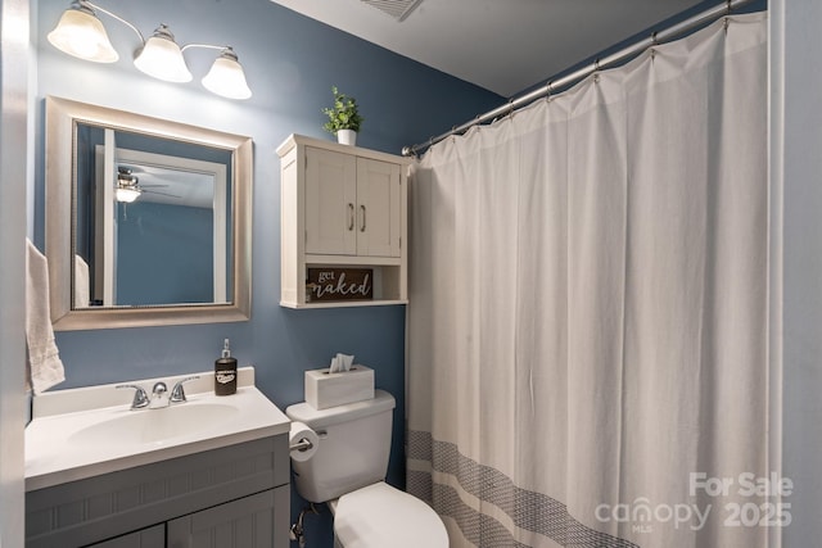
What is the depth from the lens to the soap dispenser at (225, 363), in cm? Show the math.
Opposite edges: (225, 338), (225, 396)
Actual size across the view ≈ 21.2 cm
Apparent size = 396 − 338 = 58 px
Focal length ≈ 370 px
Depth = focal length × actual size / apparent size = 370 × 21.2 / 58 = 135.2 cm
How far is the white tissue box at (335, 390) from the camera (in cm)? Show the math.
Opposite edges: (304, 391), (374, 383)
Actual size across the view ≈ 29.7 cm
Apparent size = √((374 − 304)² + (391 − 383)²) = 70 px
Depth = focal length × actual size / apparent size = 370 × 29.7 / 70 = 157.0 cm
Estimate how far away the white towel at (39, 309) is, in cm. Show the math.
Opposite edges: (30, 240), (44, 391)
Actual size across the view ≈ 38.1 cm
Apparent size = √((44 − 30)² + (391 − 240)²) = 152 px
Depth = focal length × actual size / apparent size = 370 × 38.1 / 152 = 92.7 cm
